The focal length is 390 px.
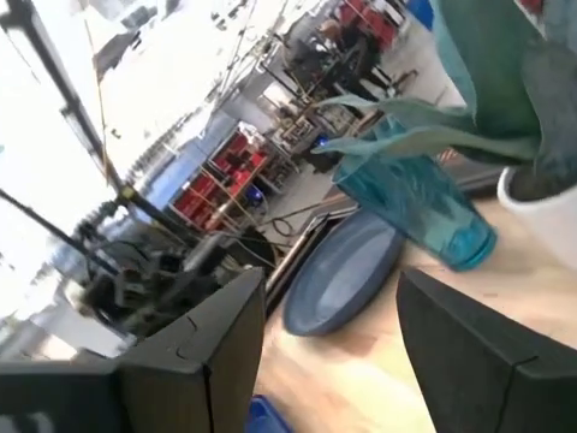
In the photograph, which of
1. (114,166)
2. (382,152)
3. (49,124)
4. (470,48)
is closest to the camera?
(470,48)

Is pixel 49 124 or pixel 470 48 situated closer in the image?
pixel 470 48

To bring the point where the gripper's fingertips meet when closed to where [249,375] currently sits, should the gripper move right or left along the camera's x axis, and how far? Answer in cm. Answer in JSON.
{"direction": "left", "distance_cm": 2.1}

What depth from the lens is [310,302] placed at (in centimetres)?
64.2

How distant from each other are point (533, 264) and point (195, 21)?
5.45 metres

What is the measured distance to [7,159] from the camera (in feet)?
12.25

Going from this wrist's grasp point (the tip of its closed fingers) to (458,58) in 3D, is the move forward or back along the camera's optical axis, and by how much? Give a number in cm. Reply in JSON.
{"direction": "forward", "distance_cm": 8.0}

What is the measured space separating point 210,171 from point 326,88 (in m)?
1.98

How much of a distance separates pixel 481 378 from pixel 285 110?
5.68 meters

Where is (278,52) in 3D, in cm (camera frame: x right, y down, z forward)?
(-13.9, -224.9, 539.5)

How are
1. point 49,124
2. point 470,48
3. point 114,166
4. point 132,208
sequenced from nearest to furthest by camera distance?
1. point 470,48
2. point 132,208
3. point 49,124
4. point 114,166

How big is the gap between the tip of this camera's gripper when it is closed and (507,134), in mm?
192

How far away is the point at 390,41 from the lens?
5.51 meters

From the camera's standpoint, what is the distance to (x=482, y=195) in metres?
0.45

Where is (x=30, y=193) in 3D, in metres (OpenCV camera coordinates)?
(-2.797, -0.253, 4.268)

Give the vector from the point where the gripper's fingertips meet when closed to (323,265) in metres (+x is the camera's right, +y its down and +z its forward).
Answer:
(0.050, 0.065, 0.576)

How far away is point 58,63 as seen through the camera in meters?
2.85

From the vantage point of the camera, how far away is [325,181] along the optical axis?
5894 millimetres

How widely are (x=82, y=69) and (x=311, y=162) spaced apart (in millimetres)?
3216

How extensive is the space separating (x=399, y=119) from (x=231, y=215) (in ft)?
18.04

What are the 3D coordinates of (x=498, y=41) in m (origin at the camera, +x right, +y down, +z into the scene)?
(0.101, -0.084, 0.186)

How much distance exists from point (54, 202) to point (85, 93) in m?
1.54

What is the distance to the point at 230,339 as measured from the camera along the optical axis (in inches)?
2.85

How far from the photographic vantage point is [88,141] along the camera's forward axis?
419.6cm

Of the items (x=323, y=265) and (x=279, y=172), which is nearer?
(x=323, y=265)

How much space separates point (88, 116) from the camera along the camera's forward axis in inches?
148.64

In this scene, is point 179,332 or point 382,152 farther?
point 382,152
